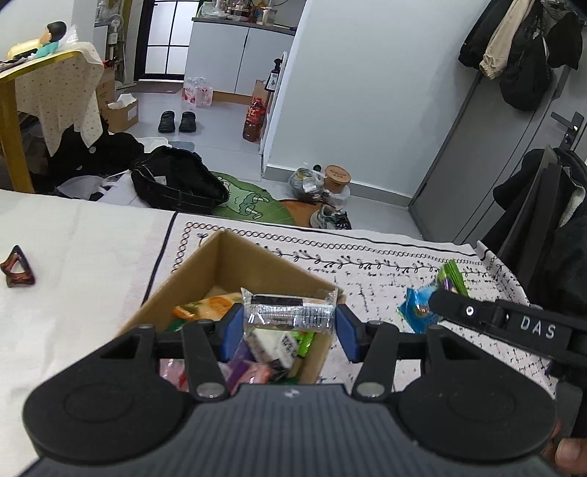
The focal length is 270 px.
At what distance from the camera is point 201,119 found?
1788 mm

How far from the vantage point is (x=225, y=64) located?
1931 mm

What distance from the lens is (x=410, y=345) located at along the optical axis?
88mm

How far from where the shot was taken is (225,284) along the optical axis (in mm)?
339

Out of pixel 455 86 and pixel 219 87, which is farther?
pixel 219 87

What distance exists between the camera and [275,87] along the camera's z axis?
1.32 metres

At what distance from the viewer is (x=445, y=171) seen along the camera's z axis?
4.300 feet

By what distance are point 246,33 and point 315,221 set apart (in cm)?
182.1

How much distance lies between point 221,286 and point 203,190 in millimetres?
763

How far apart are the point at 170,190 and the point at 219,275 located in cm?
65.6

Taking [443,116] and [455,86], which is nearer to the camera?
[455,86]

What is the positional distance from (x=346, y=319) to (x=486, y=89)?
153.1 centimetres

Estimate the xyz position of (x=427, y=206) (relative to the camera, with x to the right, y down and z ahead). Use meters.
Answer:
(0.801, -0.224, 1.443)

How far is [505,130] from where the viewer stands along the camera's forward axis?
877 mm

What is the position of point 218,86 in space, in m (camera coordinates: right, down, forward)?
(-0.642, -1.412, 2.082)

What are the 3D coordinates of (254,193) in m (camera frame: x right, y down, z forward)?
(-0.174, -0.251, 1.299)

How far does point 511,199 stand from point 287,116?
1.04m

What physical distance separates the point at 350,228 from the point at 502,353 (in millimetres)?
874

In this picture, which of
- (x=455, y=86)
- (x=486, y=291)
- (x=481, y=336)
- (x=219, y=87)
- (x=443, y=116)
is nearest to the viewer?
(x=481, y=336)

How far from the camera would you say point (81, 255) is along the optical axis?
12.53 inches

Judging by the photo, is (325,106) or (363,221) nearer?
(325,106)

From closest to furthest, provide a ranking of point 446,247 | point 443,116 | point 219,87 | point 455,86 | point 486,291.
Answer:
point 486,291 < point 446,247 < point 455,86 < point 443,116 < point 219,87

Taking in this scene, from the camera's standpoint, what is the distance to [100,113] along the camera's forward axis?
4.191ft
